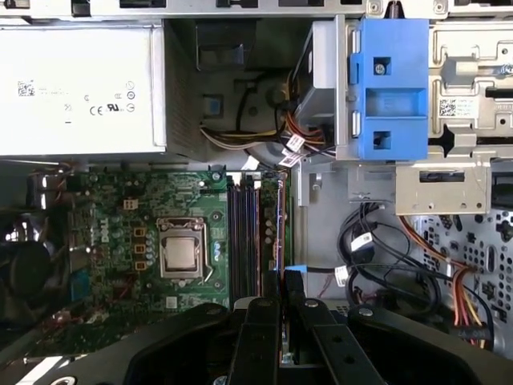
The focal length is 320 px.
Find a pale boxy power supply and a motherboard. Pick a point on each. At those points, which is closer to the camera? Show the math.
Pale boxy power supply: at (76, 88), depth ≈ 19.5 cm
Motherboard: at (120, 233), depth ≈ 34.4 cm
Compare the depths: 19.5 < 34.4
Closer: pale boxy power supply
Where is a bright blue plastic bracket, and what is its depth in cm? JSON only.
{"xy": [389, 88], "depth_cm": 18.5}
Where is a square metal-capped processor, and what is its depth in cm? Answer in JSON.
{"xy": [181, 253], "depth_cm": 34.0}
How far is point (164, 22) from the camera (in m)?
0.192
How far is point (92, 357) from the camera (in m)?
0.081
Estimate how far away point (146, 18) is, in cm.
18.7
